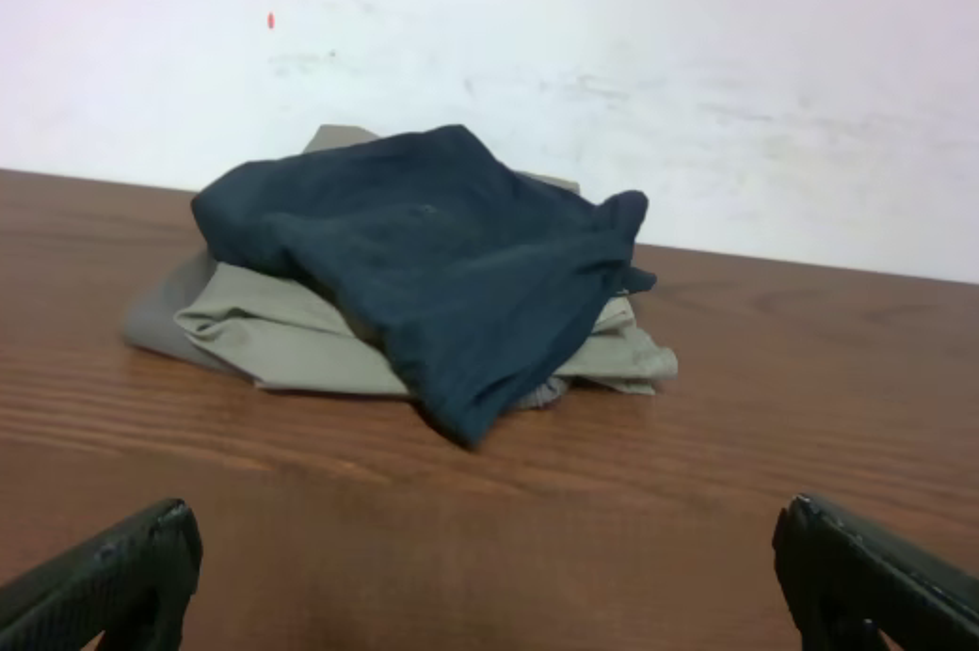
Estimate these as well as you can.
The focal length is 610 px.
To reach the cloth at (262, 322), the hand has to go left.
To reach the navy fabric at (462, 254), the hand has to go left.
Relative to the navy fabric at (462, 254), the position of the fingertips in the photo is lower.
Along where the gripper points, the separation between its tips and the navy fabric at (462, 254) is 30 cm.
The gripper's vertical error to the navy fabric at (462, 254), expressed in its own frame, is 7 cm down.
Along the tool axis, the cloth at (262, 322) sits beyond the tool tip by 25 cm.
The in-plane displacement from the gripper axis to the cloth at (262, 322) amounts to 13 cm left and 9 cm down.
